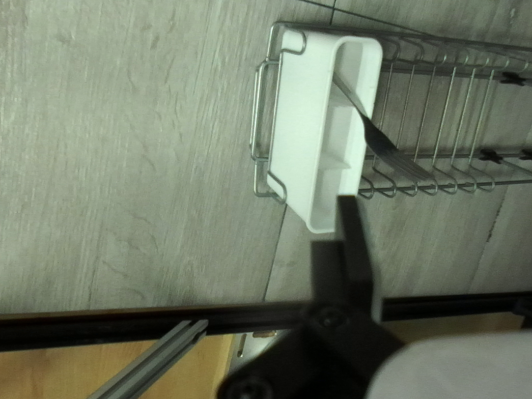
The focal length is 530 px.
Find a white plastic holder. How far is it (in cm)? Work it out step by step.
Pixel: (319, 142)
Edge pixels: (313, 232), (333, 34)
Apparent size = sqrt((333 - 313)^2 + (232 - 34)^2) = 199 px
Physical size: about 15.2 cm
Distance from the camera = focal length * physical size / apparent size = 530 * 15.2 / 199 = 40.5 cm
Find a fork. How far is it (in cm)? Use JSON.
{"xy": [380, 144], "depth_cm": 40.2}
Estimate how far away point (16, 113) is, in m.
0.40
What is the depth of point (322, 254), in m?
0.13
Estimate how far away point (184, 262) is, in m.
0.51
